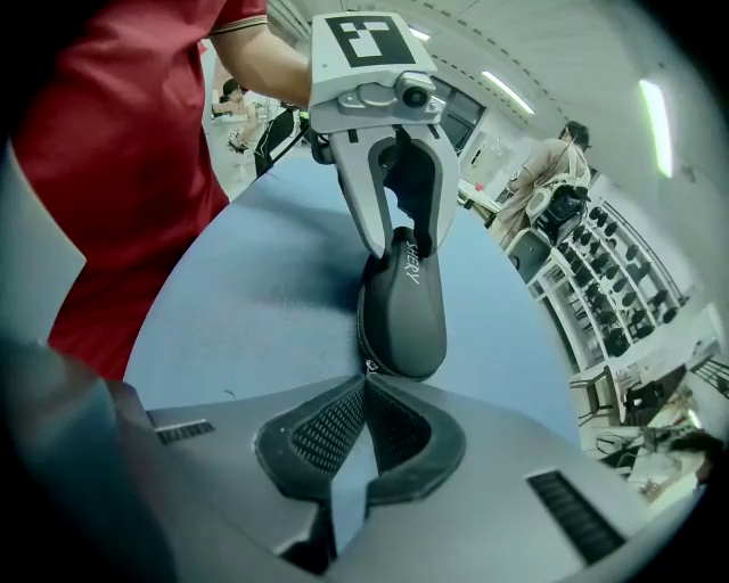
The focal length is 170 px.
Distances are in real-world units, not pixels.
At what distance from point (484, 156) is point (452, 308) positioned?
5852mm

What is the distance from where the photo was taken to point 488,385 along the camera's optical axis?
17.4 cm

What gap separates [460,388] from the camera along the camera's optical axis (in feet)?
0.533

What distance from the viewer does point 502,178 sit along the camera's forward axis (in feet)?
12.333

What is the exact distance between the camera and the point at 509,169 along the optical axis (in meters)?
3.484

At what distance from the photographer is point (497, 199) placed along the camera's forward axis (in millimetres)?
4254

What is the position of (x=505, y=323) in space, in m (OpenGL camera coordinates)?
(0.240, -0.060, -0.251)

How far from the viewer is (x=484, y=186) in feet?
13.427

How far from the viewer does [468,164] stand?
384.6cm

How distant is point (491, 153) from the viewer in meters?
3.349

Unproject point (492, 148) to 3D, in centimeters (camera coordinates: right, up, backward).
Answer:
(339.0, 383.9, -324.0)

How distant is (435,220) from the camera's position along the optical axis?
0.135m

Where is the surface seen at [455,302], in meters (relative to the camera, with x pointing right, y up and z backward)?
(0.131, -0.019, -0.242)
